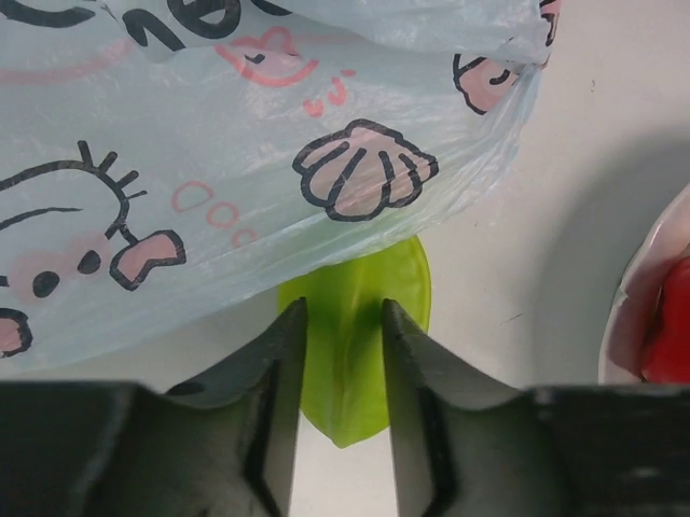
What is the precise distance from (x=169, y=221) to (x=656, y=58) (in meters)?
0.240

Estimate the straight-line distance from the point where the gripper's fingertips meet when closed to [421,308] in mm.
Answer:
29

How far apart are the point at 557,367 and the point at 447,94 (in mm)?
157

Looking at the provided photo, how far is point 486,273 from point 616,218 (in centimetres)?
7.9

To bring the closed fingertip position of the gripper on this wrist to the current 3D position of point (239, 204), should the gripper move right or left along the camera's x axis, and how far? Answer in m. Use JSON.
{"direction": "left", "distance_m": 0.034}

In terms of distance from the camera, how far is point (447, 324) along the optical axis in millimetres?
204

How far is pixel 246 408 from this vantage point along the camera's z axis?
0.071 metres

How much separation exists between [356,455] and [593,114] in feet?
0.667

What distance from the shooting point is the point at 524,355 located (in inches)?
8.63

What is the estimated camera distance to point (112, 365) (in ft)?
0.552

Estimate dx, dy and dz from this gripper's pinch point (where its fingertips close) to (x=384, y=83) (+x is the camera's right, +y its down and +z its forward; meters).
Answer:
(0.015, -0.083, 0.004)

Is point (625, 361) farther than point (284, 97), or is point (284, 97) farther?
point (625, 361)

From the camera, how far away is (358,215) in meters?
0.140

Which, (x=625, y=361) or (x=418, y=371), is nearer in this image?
(x=418, y=371)

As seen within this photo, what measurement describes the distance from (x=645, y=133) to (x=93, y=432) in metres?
0.263

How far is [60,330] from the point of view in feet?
0.359

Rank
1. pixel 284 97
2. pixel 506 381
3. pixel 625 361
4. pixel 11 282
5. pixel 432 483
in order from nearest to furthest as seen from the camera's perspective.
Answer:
pixel 432 483 < pixel 11 282 < pixel 284 97 < pixel 625 361 < pixel 506 381

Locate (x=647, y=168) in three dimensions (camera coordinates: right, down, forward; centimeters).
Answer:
(15.7, -4.9, 21.9)

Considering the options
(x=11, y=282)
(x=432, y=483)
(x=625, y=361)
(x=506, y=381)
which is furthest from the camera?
(x=506, y=381)

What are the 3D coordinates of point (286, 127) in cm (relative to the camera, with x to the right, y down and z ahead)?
(-2.1, -4.6, 14.4)

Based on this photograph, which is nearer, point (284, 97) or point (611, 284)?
point (284, 97)

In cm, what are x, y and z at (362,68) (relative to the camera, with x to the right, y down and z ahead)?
(0.5, -7.0, 15.2)

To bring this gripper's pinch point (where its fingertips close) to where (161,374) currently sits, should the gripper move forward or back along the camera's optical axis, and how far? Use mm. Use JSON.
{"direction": "forward", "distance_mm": 24}

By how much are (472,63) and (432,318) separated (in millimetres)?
111

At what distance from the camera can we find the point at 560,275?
0.709 ft

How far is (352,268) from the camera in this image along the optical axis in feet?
0.466

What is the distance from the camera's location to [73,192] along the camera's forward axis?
12.3 cm
